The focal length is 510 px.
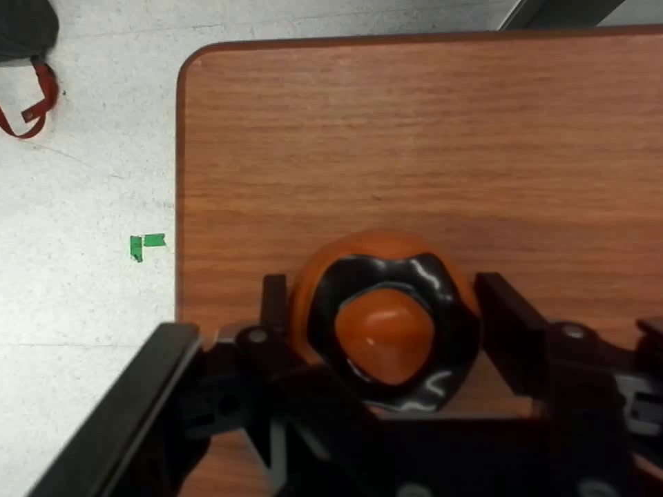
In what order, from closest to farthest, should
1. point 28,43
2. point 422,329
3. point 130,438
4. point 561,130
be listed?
point 130,438 → point 422,329 → point 561,130 → point 28,43

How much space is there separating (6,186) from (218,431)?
1078mm

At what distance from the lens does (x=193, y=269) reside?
18.7 centimetres

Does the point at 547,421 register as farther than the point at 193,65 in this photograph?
No

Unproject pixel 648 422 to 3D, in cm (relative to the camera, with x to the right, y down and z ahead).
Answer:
(7.2, 4.0, 12.1)

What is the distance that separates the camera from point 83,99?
96.1cm

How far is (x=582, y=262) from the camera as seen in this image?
0.179 m

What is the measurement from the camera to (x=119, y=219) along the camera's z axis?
0.969 m

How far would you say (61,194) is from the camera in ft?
3.189

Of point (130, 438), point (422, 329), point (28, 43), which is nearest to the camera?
point (130, 438)

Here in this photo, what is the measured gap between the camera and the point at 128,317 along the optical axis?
3.200 feet

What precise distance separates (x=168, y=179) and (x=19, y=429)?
598 millimetres

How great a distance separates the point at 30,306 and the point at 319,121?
101.7 cm

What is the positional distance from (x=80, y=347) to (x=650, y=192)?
1033mm

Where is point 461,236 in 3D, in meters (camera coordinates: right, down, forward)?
(0.045, -0.004, 0.181)

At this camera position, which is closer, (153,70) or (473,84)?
(473,84)

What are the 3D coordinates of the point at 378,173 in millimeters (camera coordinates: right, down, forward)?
(17, -27, 182)

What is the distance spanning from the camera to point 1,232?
981mm

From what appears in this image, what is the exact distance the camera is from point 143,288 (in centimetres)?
97.1

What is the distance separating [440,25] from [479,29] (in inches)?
3.04

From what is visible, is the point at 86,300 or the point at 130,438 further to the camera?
the point at 86,300

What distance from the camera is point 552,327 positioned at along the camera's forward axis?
0.427 ft

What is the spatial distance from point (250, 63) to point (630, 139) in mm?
133
